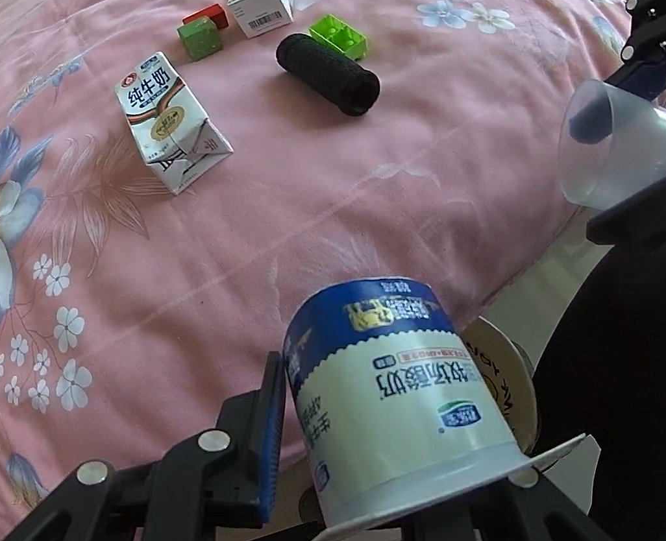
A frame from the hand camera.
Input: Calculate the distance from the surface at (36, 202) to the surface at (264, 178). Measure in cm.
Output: About 20.6 cm
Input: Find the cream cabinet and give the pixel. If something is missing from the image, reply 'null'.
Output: null
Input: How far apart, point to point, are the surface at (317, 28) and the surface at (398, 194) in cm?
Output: About 15.3 cm
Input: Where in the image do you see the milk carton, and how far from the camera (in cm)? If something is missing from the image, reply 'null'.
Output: (171, 130), 21.6 cm
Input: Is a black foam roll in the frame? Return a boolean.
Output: True
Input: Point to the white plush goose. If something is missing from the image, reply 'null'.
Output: null
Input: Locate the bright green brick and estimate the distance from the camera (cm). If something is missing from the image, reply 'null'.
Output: (340, 36), 25.7 cm
